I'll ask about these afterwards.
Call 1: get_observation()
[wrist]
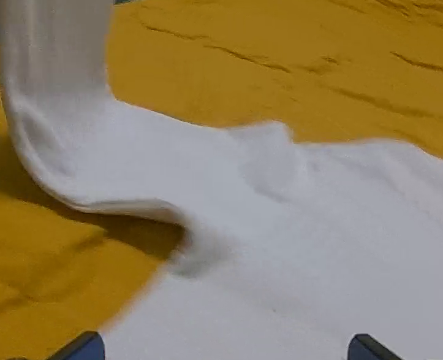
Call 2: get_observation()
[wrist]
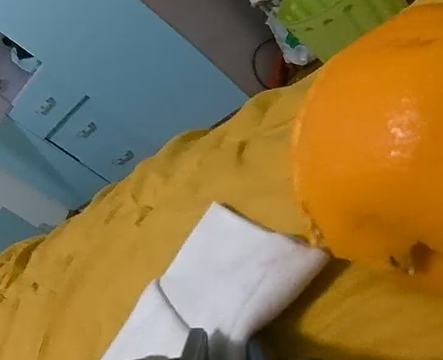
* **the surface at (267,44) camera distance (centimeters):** 150.9
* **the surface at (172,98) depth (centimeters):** 145.0
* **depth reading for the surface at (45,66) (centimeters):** 138.9
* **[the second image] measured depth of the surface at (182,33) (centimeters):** 121.7
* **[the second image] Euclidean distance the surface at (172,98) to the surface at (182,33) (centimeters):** 27.5
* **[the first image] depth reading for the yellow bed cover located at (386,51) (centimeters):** 92.4
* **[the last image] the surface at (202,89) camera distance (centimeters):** 138.6
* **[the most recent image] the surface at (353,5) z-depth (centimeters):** 97.8
